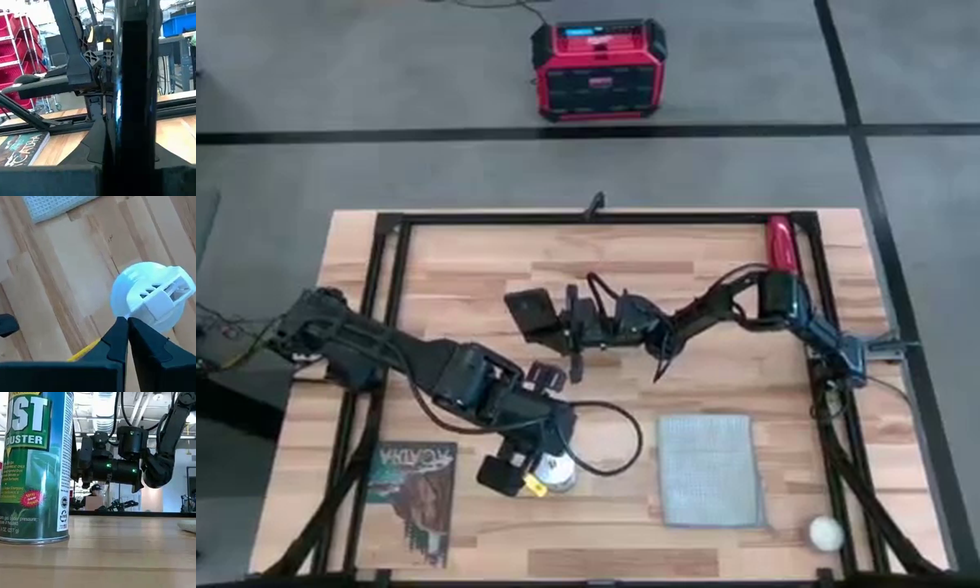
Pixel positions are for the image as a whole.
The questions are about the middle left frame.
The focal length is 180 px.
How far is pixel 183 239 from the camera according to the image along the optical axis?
11.84 inches

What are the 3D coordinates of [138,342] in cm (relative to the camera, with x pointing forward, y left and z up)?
(8.0, -1.9, -2.2)

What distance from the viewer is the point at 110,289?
316 mm

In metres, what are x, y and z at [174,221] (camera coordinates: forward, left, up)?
(0.304, -0.134, 0.126)

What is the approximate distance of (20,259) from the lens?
1.125 ft

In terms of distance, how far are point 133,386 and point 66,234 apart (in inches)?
11.63

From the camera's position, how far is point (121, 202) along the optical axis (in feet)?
1.04

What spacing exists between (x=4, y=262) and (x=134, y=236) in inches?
9.46

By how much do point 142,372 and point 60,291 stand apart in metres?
0.27

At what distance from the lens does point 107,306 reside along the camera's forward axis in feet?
1.04

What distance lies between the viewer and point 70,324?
0.32m

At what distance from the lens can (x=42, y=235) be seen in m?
0.34

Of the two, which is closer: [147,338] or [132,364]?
[147,338]

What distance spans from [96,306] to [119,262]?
8.7 cm

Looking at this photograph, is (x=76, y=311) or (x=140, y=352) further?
(x=76, y=311)

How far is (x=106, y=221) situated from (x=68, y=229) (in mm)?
69

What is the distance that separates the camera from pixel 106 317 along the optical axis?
31.6 cm

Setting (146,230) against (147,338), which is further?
(146,230)

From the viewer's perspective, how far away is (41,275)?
0.34m

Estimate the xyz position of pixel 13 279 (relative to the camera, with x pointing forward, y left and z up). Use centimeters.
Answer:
(34.2, 15.3, 2.7)

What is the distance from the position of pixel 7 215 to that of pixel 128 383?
14.89 inches
